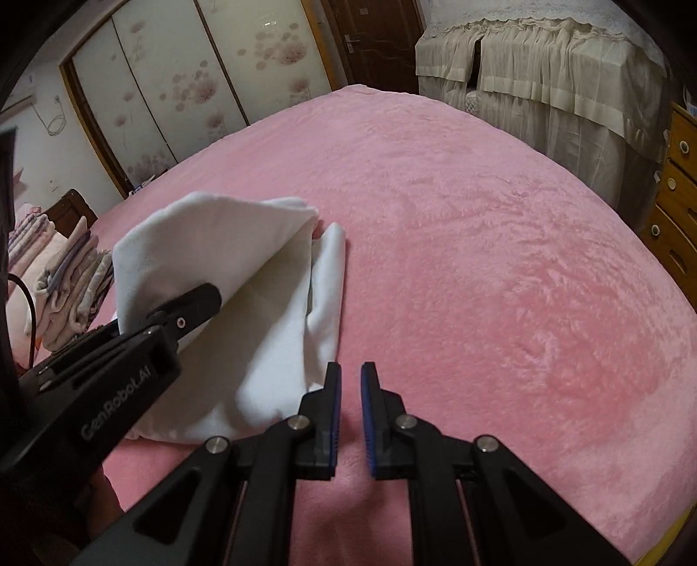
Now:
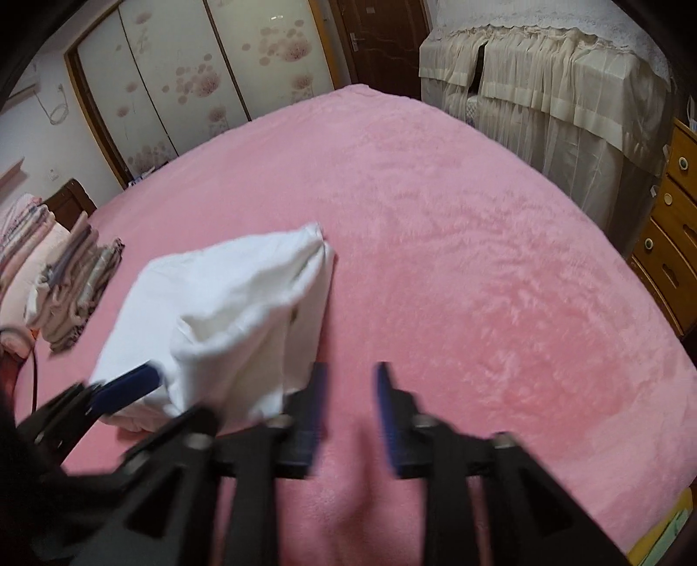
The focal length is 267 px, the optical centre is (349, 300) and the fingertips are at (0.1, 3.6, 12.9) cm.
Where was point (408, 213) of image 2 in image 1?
[423, 198]
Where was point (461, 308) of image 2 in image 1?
[493, 290]
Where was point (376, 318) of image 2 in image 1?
[402, 304]
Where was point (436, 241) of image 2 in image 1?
[457, 223]
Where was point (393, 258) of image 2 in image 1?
[413, 241]
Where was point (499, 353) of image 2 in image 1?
[537, 334]
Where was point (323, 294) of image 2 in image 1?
[340, 280]
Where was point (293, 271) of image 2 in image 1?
[306, 258]
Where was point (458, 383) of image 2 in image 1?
[498, 369]
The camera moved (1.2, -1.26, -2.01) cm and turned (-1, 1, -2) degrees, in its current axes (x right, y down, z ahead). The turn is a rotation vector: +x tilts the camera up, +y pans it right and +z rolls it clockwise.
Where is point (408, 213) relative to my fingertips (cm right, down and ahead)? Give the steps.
In image 1: (423, 198)
Lens distortion: too large to triangulate
Estimated depth ~ 26.1 cm
Right of the camera ~ 6.1 cm
Down from the camera ~ -9.0 cm
Offset = (right, down, depth) - fingertips = (6.1, -9.0, 26.1) - (0.1, 3.6, 12.9) = (6.0, -12.6, 13.2) cm
If I closed now, would that point be between the fingertips? no
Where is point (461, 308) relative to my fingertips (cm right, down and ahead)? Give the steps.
In image 1: (493, 290)
Lens distortion: too large to triangulate
Estimated depth ~ 18.4 cm
Right of the camera ~ 8.3 cm
Down from the camera ~ 0.6 cm
Offset = (right, down, depth) - fingertips = (8.3, 0.6, 18.4) - (0.1, 3.6, 12.9) = (8.2, -3.0, 5.5) cm
If I closed now, would that point be between the fingertips? no
